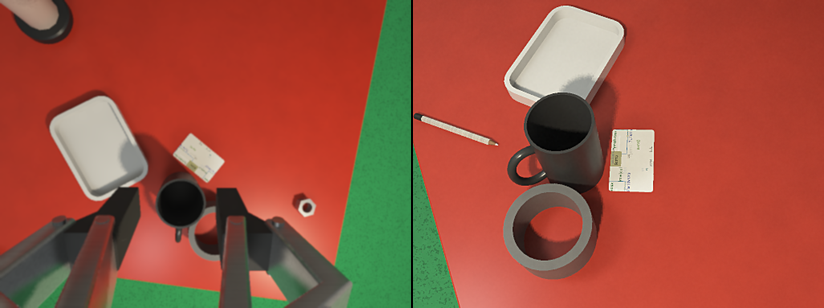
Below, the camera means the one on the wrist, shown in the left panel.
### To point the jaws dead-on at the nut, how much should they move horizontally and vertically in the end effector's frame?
Right by 22.7 centimeters, down by 20.4 centimeters

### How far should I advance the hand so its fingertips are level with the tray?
Around 33.2 centimeters

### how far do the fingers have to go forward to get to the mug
Around 31.1 centimeters

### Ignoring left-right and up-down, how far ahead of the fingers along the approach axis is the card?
Around 34.4 centimeters

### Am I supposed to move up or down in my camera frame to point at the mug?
Down

